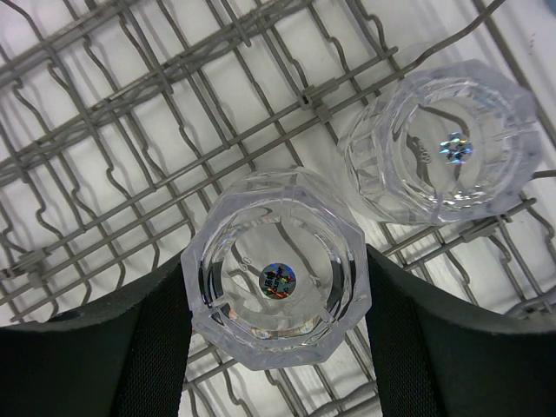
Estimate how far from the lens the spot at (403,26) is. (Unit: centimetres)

22.5 cm

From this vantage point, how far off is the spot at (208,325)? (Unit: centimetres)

13.2 cm

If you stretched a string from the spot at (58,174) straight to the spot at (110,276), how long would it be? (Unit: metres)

0.083 m

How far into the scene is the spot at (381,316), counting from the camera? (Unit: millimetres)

116 mm

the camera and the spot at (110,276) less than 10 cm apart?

no

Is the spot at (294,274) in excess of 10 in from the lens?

no

